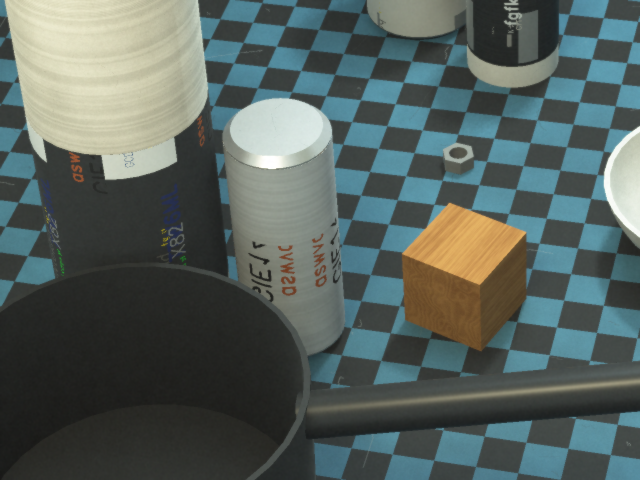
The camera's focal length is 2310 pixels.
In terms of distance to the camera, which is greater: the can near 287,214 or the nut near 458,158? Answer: nut
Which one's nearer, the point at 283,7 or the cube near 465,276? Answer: cube near 465,276
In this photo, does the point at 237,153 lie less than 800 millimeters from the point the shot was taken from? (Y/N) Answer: N.
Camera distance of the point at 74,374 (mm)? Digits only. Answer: 1137
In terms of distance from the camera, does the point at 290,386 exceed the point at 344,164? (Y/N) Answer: N.
